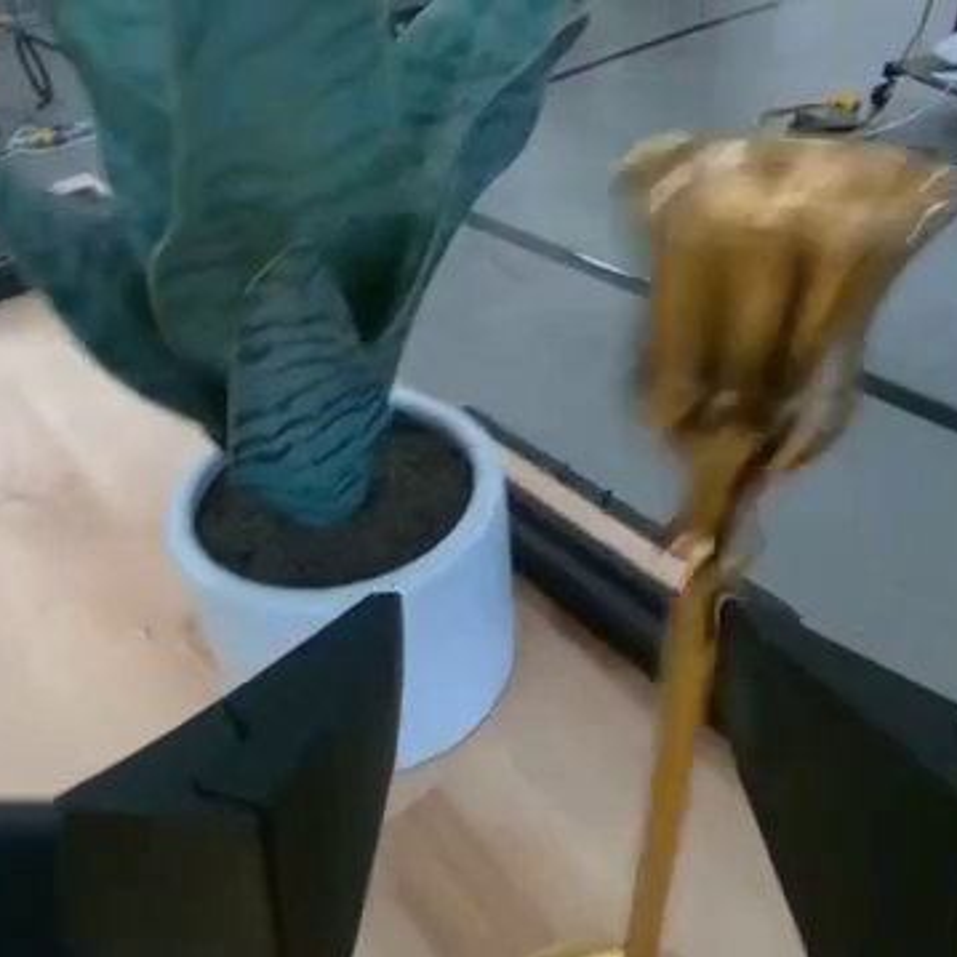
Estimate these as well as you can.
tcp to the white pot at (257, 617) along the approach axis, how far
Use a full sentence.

The remaining forward travel before the fingers are even with the white pot at (257, 617) is 96mm.

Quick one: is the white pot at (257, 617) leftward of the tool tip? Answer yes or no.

yes

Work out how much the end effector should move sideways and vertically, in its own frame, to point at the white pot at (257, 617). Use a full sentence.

The in-plane displacement from the gripper axis to the white pot at (257, 617) amounts to 67mm left and 52mm down.

